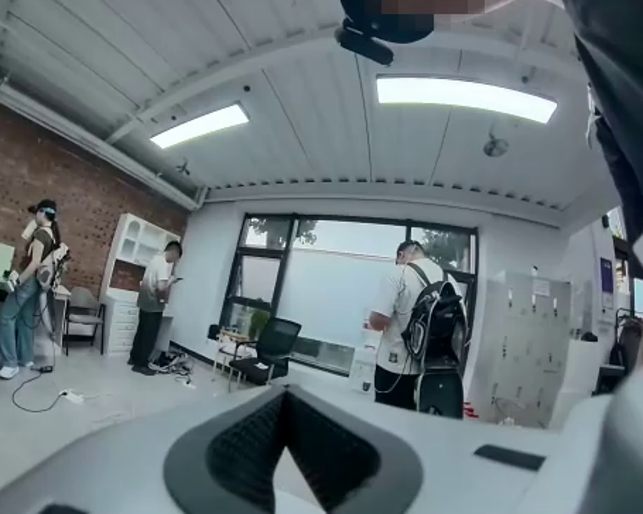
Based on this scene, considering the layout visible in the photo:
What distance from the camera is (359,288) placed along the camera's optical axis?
2781 millimetres

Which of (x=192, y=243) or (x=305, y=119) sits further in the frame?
(x=192, y=243)

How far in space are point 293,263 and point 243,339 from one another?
1.318m

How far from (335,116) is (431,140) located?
91.0 centimetres

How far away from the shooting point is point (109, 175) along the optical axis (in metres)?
1.929

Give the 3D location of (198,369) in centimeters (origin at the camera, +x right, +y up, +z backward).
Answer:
(-155.2, -143.8, -220.1)

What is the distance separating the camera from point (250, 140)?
218.2cm

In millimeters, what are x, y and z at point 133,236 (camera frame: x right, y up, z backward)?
(-2471, 352, -2192)

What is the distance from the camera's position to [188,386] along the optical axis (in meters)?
1.682

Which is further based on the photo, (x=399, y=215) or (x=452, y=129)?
(x=399, y=215)

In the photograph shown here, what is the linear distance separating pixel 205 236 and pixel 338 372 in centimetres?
291.4

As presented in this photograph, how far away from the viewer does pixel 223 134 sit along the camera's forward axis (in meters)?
2.089

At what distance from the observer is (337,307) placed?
2.767 meters

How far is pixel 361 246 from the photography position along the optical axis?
2.934 meters

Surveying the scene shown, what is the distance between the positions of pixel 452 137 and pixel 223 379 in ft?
11.632

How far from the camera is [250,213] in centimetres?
345.4

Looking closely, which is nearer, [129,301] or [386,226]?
[129,301]
